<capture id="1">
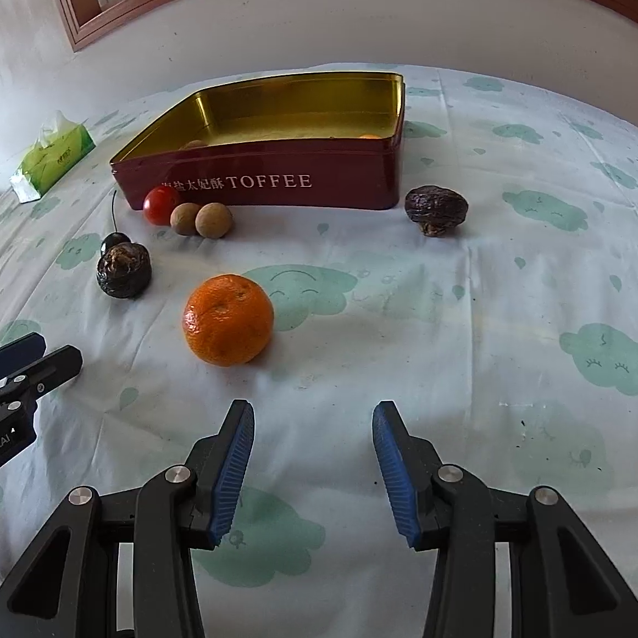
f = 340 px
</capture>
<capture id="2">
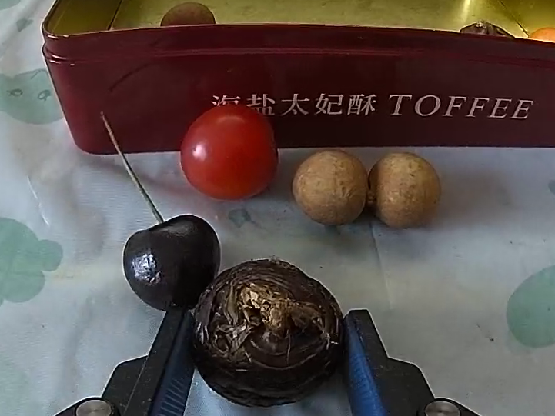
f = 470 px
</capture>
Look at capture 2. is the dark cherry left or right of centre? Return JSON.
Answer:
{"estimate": "left"}
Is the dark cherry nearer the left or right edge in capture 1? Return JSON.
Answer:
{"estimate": "left"}
